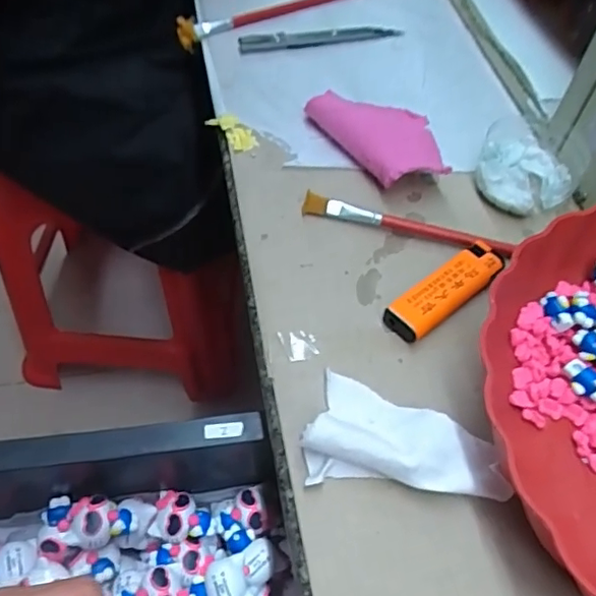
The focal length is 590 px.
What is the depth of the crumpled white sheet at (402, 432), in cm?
27.3
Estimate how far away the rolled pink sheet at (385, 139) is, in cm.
39.6
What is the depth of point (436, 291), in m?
0.320
